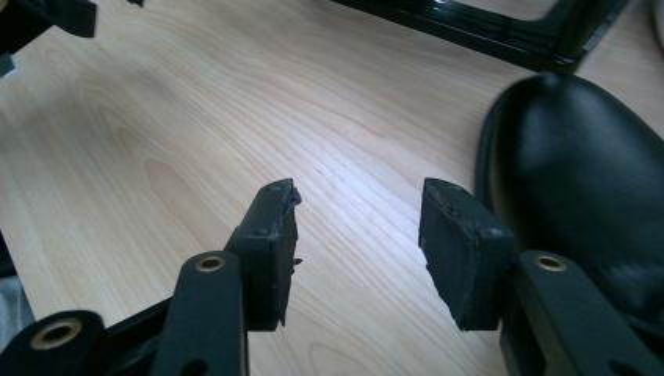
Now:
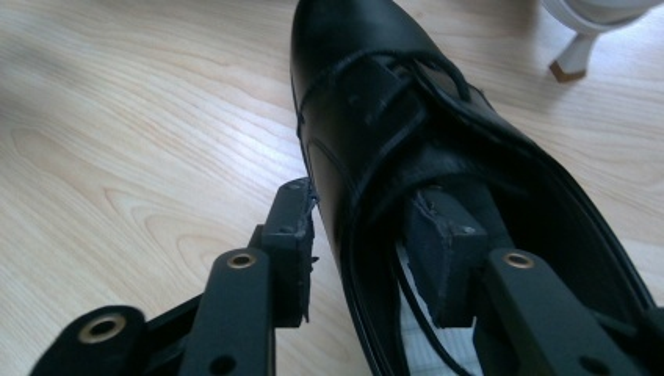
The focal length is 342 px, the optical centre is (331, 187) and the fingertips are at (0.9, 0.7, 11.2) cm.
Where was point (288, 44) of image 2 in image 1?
[473, 135]
